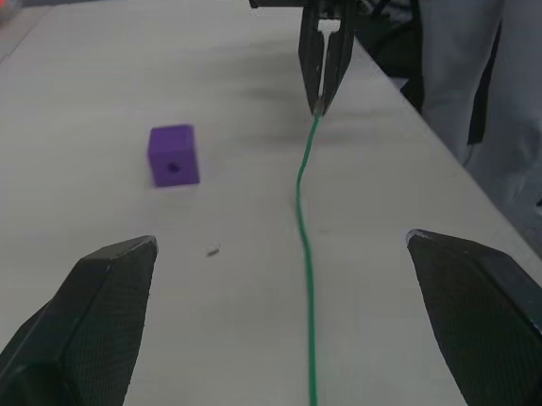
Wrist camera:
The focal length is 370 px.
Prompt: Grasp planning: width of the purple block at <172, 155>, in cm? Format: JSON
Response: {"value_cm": 3.1}

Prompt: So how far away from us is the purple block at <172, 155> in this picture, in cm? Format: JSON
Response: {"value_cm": 24.3}

